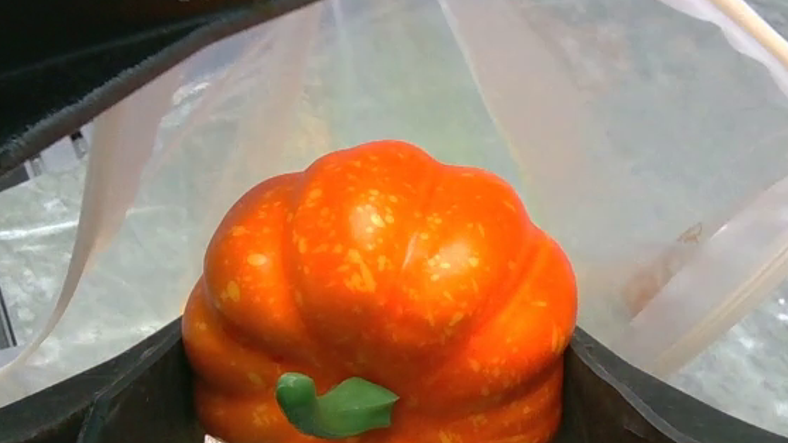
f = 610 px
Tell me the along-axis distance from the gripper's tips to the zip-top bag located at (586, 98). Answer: 11.0 inches
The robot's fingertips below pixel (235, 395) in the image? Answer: No
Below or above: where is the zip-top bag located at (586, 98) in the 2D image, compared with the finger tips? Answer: Above
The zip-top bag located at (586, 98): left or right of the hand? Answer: Right
